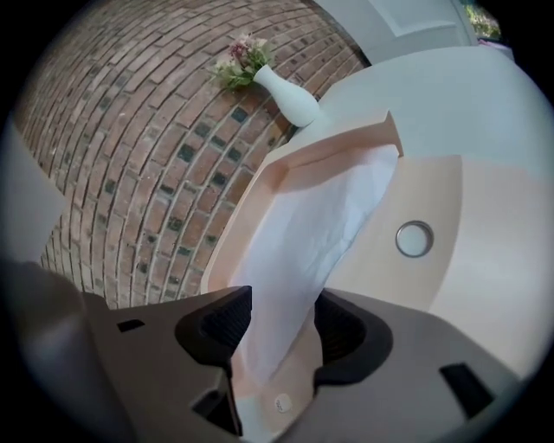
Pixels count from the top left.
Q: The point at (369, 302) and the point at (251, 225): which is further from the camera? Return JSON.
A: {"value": "point at (251, 225)"}
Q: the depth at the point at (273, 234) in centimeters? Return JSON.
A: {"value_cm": 22.1}
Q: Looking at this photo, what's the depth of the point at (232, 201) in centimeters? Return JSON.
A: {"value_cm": 39.7}
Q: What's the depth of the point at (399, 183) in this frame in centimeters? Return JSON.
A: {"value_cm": 9.6}
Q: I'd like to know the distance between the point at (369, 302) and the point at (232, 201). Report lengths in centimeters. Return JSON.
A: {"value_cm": 40.8}
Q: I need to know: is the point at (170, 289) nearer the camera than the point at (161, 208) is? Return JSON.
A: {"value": false}
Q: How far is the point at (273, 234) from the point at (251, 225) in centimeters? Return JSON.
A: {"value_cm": 6.0}
